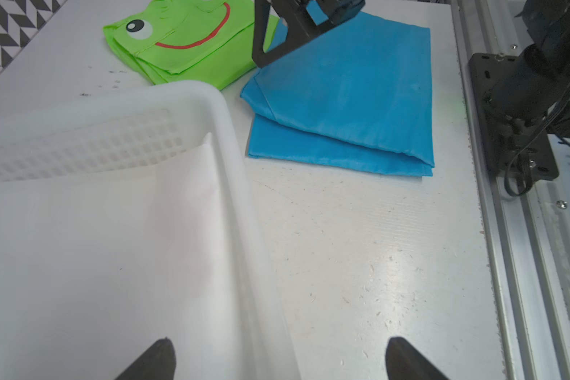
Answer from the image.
Own-frame vertical end effector shift toward the folded green frog raincoat seen at (186, 49): up
TCP aim correction toward the folded blue raincoat seen at (351, 98) (inches; use signs: + is right and up): [4.8, 2.1]
the folded green frog raincoat seen at (186, 49) left-right offset from the gripper axis (inches; use signs: + is right): -4.1
planar fingertip move to the white lattice basket seen at (186, 91) (inches; use signs: + is right and up): [-2.6, 2.7]
distance from fingertips to the folded white raincoat seen at (69, 256) (inches): 9.8
